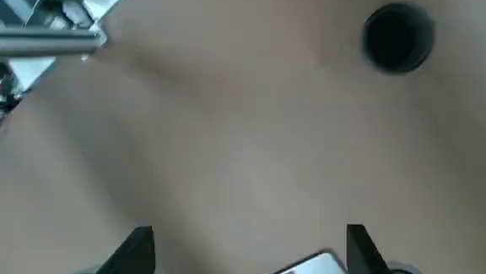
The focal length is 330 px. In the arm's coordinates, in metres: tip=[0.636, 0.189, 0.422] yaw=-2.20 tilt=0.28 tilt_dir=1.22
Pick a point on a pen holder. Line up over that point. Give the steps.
Pen holder: at (398, 36)
Where the gripper would land: (332, 98)
Gap right in the picture ≈ 0.097 m
Gap up in the picture ≈ 0.098 m
Picture right, in the arm's axes = (cos(yaw), sin(yaw)) = (cos(-2.20), sin(-2.20)) = (-0.589, -0.808)
Picture up, in the arm's axes = (-sin(yaw), cos(yaw)) = (0.808, -0.589)
Move = gap right · picture right + gap up · picture up = 0.097 · (-0.589, -0.808) + 0.098 · (0.808, -0.589) = (0.022, -0.136) m
New position = tip + move = (0.636, 0.189) + (0.022, -0.136) = (0.658, 0.053) m
Distance to move = √(0.022² + (-0.136)²) = 0.138 m
Already lined up (within 0.02 m)? 0.138 ≥ 0.02, so no
